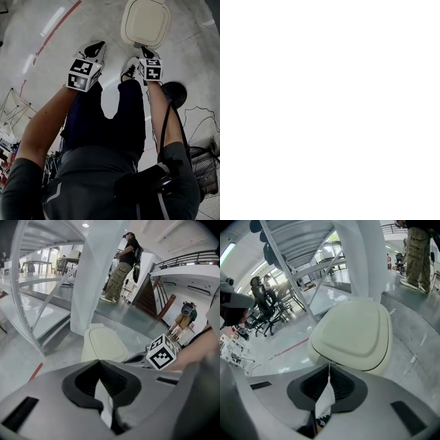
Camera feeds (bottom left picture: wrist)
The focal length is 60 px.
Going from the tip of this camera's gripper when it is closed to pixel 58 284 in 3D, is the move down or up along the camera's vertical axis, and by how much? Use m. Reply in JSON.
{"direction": "up", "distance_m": 0.395}

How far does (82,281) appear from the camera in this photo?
421mm

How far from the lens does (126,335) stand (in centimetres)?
92.6

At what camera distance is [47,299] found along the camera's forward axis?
0.292m

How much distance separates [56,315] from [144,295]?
3.418 metres

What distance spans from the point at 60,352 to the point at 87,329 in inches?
15.95

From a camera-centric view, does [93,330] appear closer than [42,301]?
Yes

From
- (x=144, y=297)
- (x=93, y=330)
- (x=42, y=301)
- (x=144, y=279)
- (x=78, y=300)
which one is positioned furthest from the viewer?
(x=144, y=297)

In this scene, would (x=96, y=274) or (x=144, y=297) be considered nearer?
(x=96, y=274)

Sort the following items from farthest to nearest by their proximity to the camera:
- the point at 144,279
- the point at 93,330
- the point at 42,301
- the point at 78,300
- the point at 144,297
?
the point at 144,297 > the point at 144,279 > the point at 42,301 > the point at 78,300 > the point at 93,330

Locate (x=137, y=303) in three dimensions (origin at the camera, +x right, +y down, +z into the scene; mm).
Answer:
(1100, -1031, 2422)

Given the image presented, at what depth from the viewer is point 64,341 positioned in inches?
24.84

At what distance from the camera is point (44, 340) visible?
1.422 feet

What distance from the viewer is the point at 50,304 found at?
26.95 inches

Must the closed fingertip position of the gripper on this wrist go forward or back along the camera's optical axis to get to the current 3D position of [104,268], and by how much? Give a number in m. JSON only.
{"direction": "forward", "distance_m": 0.265}

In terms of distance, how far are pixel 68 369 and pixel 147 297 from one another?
3538 mm

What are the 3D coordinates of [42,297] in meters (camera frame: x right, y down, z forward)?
(-1.068, -0.543, 0.629)

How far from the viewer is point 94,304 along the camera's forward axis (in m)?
0.596

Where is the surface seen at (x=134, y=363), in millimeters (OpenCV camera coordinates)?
(96, 125, 229)

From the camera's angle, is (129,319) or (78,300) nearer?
(78,300)

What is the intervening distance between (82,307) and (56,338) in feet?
1.554

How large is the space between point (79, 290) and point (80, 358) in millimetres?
654

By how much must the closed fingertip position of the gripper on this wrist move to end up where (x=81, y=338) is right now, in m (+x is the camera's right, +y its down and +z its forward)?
(-0.346, 0.058, 0.658)

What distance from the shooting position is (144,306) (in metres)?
2.491

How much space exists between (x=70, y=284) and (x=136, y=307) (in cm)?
231.6

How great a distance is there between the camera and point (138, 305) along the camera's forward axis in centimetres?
242.2

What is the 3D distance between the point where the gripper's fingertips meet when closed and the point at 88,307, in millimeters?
555
